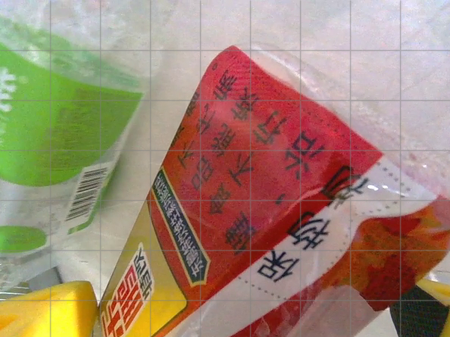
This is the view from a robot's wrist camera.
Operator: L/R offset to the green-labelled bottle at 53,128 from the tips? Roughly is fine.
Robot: 6 cm to the left
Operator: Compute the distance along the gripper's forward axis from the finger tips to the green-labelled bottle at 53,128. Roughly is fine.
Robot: around 2 cm
